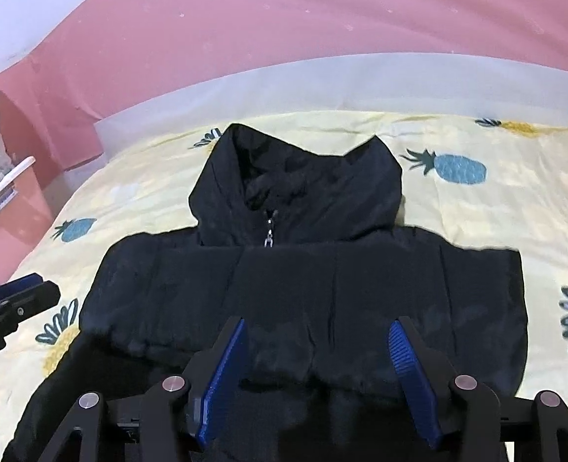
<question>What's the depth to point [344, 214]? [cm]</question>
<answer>34.5 centimetres or so.</answer>
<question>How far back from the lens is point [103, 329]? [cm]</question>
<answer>That's 29.0 centimetres.</answer>
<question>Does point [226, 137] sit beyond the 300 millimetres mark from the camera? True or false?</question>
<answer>True</answer>
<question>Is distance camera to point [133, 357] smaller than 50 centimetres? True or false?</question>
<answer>True</answer>
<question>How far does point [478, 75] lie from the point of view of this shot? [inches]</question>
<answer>21.4 inches, roughly.</answer>
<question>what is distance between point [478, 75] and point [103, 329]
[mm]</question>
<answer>The distance is about 855 millimetres.</answer>
